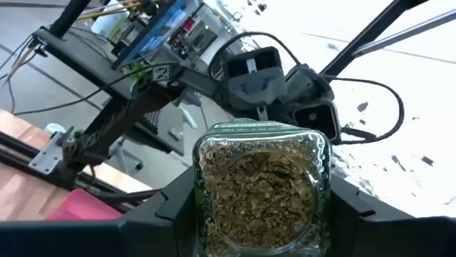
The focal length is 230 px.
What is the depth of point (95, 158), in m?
0.600
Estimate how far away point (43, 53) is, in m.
0.978
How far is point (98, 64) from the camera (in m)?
1.030
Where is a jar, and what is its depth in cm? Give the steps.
Position in the image: (261, 159)
Edges: (194, 188), (329, 188)
Apparent size = 329 − 194 = 135 px
True size ≈ 4.4 cm
Depth = focal length × true size / apparent size = 230 × 4.4 / 135 = 7.5 cm
